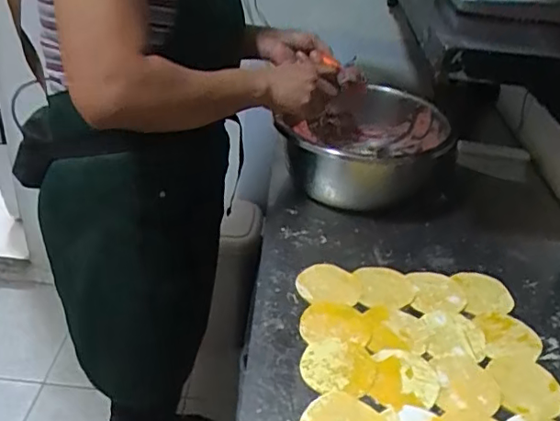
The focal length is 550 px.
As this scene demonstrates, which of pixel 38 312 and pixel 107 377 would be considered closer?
pixel 107 377

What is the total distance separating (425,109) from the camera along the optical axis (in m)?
0.923

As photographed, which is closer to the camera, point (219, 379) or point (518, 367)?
point (518, 367)

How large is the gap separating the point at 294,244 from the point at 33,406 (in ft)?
3.444

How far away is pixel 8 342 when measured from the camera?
167.7 centimetres

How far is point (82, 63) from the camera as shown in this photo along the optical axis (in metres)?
0.688

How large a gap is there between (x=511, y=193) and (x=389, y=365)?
52.2 centimetres

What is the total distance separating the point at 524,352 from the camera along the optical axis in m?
0.648

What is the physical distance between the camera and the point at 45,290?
5.840ft

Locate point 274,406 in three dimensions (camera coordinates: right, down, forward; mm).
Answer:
(-6, 199, 562)

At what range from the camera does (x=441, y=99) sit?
119.8cm

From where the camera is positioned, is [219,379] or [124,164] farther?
[219,379]

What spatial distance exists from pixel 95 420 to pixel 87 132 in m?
0.976

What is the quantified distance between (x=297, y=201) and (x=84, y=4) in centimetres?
46.0

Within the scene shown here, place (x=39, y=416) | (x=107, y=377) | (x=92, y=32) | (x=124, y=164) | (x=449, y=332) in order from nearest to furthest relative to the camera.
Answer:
(x=92, y=32)
(x=449, y=332)
(x=124, y=164)
(x=107, y=377)
(x=39, y=416)

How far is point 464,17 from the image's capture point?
0.741m

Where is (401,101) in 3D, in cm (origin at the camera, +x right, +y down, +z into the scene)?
(20.1, -18.0, 91.5)

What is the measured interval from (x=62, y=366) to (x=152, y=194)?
985 millimetres

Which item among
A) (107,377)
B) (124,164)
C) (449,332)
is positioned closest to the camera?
(449,332)

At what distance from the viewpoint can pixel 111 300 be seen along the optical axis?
2.898 ft

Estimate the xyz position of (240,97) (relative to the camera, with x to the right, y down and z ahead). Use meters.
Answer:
(-0.050, -0.140, 0.690)

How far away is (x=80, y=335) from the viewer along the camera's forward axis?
0.901 metres

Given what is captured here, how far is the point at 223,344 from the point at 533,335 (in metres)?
0.942
